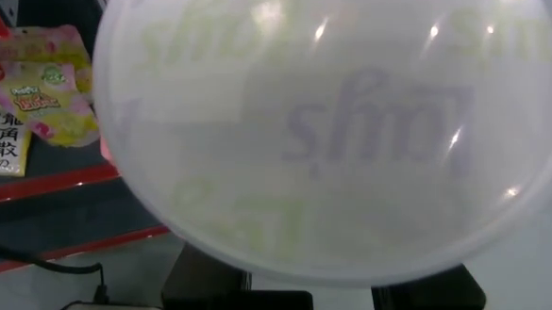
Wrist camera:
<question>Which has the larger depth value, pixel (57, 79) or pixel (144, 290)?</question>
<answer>pixel (144, 290)</answer>
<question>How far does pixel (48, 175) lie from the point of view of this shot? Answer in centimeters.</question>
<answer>67.2 cm</answer>
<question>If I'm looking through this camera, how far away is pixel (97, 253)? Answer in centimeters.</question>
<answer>106.6 cm</answer>
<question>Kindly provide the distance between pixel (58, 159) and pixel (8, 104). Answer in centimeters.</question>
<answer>14.6 cm</answer>
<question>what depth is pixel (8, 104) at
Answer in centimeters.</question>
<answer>59.4 cm</answer>
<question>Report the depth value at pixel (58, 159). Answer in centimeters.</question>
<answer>68.7 cm</answer>
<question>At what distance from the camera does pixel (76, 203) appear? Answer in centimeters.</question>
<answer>103.3 cm</answer>
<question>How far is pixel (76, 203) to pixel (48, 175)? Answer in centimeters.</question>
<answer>41.5 cm</answer>
